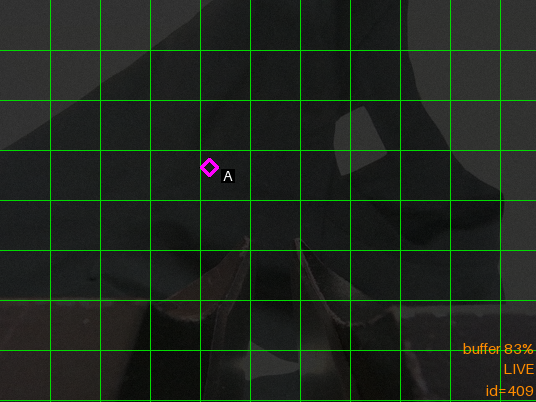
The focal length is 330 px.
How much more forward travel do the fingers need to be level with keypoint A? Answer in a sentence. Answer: The remaining forward travel before the fingers are even with keypoint A is 7.2 centimeters.
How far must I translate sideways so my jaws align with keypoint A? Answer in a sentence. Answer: The sideways correction needed to align the end effector with keypoint A is 4.0 centimeters left.
